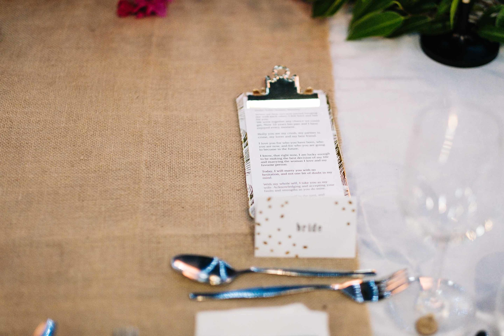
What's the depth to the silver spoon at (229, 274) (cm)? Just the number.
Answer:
51.4
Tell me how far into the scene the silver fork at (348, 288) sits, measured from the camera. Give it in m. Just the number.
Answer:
0.505
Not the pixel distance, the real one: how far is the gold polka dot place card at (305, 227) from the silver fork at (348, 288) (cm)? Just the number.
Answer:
6.3
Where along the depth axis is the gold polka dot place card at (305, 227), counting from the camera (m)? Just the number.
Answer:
0.517
